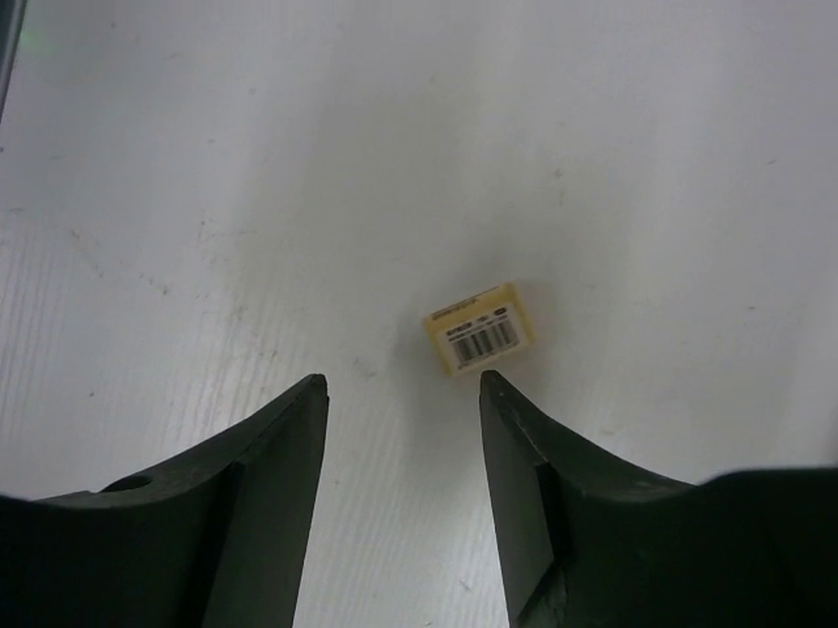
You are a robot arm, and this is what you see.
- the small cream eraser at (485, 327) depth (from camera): 16.9 centimetres
